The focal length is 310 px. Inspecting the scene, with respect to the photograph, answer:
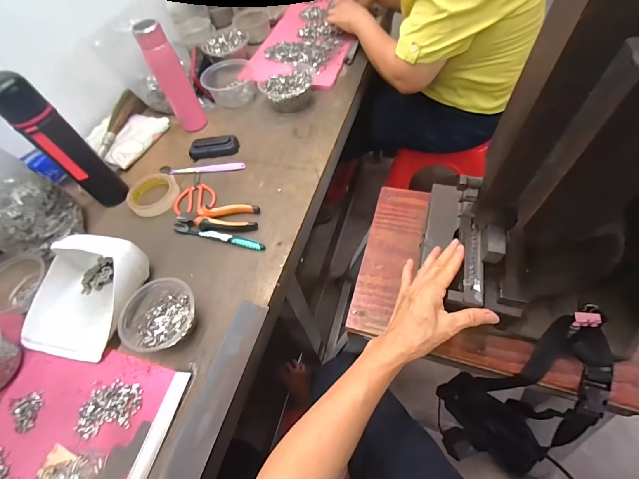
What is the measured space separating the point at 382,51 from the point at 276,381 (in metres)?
0.944

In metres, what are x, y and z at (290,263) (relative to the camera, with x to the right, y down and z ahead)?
(-0.051, 0.042, 0.541)

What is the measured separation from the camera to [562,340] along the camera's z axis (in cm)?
41.4

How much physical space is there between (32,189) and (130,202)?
0.141m

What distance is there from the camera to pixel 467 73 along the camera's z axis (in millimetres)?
739

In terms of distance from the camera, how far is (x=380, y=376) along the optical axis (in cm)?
33.8

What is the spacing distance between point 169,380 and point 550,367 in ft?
1.707

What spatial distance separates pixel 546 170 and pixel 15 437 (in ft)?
2.272

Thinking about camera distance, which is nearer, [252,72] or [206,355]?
[206,355]

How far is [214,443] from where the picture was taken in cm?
38.4

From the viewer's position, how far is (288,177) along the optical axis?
620mm

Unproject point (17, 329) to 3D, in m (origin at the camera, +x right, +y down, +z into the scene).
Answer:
(-0.452, 0.135, 0.458)

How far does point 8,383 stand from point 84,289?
5.95 inches

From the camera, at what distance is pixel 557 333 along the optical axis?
16.47 inches

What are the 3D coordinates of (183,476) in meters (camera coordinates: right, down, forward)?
(-0.164, 0.284, 0.369)

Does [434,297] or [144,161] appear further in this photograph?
[144,161]

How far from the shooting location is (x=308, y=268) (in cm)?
110.9

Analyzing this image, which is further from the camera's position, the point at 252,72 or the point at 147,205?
the point at 252,72

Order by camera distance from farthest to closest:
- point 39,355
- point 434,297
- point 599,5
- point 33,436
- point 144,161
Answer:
point 144,161 > point 39,355 > point 33,436 > point 434,297 > point 599,5

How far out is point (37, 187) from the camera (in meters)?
0.512

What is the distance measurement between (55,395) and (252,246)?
0.341 metres

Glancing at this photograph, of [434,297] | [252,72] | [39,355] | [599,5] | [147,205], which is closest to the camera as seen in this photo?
[599,5]

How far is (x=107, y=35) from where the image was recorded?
0.655m
